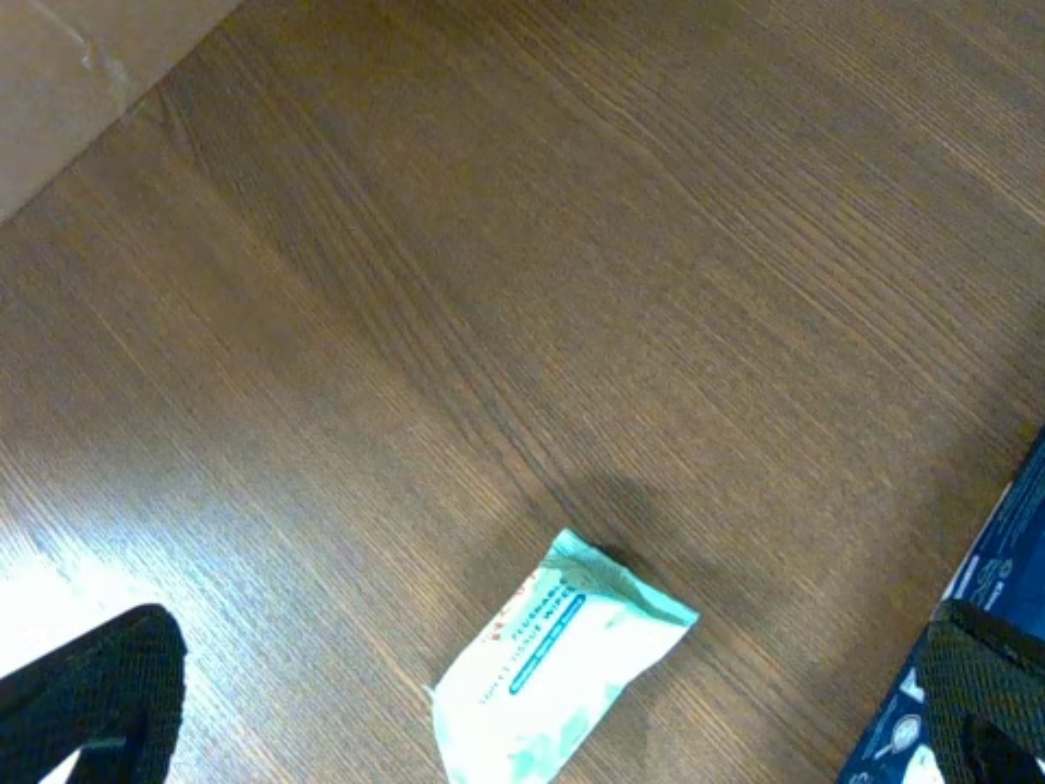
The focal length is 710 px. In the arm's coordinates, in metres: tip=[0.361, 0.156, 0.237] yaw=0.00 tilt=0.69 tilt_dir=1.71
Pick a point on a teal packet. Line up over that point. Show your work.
Teal packet: at (584, 628)
Spot straight below the gripper: (629, 585)
Offset right in the image ≈ -0.018 m
Offset up in the image ≈ -0.017 m
Image right, in the arm's axes = (cos(yaw), sin(yaw)) = (cos(0.00), sin(0.00)) = (1.000, 0.000)
Image up, in the arm's axes = (-sin(yaw), cos(yaw)) = (0.000, 1.000)
Move = offset right × image right + offset up × image up = -0.018 × (1.000, 0.000) + (-0.017) × (0.000, 1.000) = (-0.018, -0.017) m
Target = tip + move = (0.361, 0.156) + (-0.018, -0.017) = (0.343, 0.139) m
Length of the move = √((-0.018)² + (-0.017)²) = 0.025 m
Lined up to begin with (within 0.02 m)? 0.025 ≥ 0.02, so no
